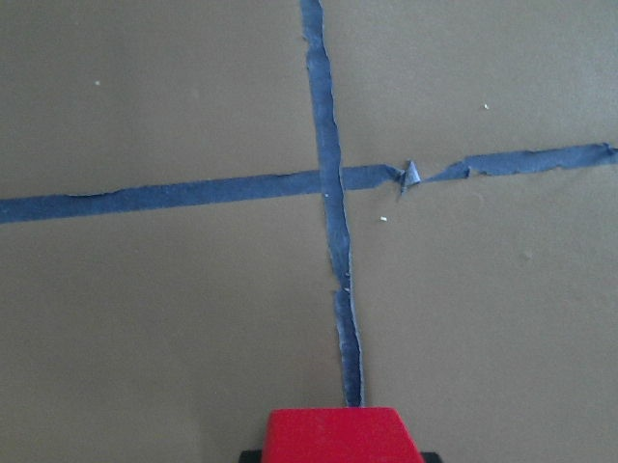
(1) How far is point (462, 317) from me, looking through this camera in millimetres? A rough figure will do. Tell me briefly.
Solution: Somewhere near 192 mm.
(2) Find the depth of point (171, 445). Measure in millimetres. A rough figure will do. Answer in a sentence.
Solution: The depth is 182 mm.
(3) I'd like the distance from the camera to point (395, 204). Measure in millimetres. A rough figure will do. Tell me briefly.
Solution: Roughly 194 mm from the viewpoint.
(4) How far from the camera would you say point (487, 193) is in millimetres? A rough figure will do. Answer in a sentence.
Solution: It's about 197 mm away.
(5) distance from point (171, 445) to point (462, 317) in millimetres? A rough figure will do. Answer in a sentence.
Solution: It's about 132 mm.
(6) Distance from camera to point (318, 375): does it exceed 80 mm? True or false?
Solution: true
